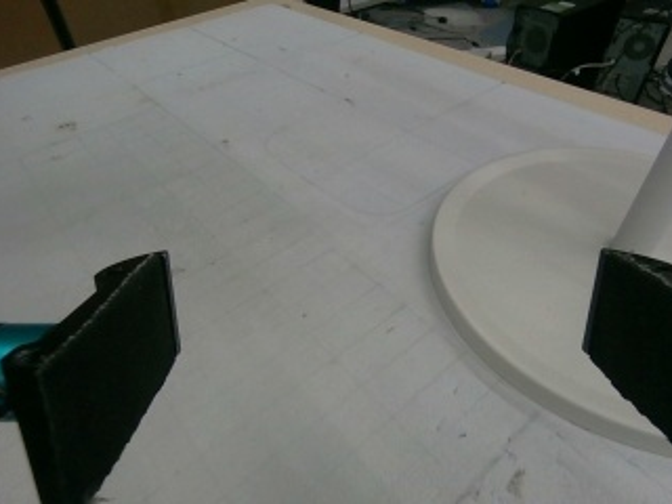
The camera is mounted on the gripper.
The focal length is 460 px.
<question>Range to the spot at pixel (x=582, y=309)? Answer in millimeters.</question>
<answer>Approximately 211 mm</answer>
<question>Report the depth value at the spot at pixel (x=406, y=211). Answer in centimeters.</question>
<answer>Approximately 29.0 cm</answer>
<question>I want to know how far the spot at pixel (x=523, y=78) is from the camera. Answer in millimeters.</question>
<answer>Approximately 422 mm</answer>
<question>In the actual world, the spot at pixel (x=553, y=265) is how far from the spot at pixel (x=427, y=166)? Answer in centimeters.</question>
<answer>Approximately 12.3 cm</answer>
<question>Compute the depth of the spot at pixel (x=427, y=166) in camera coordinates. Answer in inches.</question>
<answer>Approximately 12.8 in</answer>
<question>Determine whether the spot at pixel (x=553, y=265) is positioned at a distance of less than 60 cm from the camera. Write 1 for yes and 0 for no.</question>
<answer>1</answer>
